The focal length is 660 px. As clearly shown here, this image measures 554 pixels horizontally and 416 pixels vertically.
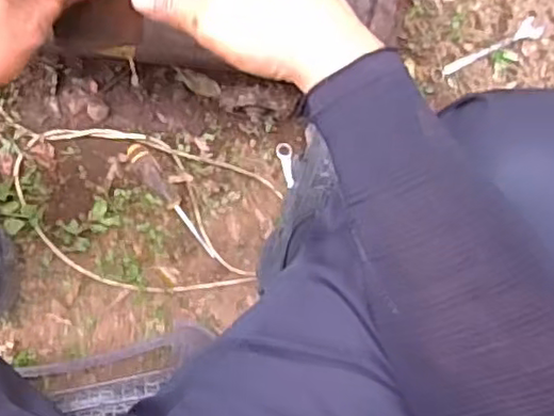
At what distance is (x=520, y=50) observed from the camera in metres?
0.97

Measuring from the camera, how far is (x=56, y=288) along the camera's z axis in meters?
0.83

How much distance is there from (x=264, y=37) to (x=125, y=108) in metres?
0.55

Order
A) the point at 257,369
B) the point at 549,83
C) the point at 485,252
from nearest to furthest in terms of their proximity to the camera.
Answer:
the point at 485,252, the point at 257,369, the point at 549,83

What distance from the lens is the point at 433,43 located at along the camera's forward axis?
3.140 ft

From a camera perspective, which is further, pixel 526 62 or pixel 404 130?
pixel 526 62

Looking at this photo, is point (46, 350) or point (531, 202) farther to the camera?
point (46, 350)

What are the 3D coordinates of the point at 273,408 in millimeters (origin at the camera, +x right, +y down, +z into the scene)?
(-3, 126, 427)

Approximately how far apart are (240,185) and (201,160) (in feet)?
0.20

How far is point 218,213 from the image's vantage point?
885mm

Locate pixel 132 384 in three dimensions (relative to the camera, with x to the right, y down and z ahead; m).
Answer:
(-0.127, 0.155, 0.577)

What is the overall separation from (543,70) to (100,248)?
0.67 metres

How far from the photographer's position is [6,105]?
2.753 ft

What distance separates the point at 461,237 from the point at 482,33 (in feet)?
2.34

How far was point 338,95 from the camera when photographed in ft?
1.15

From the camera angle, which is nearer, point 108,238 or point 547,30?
point 108,238

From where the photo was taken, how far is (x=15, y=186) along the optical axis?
82.8 cm

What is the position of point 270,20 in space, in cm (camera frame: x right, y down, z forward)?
(-0.4, -10.1, 35.4)

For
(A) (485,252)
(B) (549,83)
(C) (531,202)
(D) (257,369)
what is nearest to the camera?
(A) (485,252)

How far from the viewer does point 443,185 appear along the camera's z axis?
345mm

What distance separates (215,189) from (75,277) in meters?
0.22

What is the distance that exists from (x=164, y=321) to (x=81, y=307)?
10.9 centimetres

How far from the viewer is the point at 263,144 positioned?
907 mm
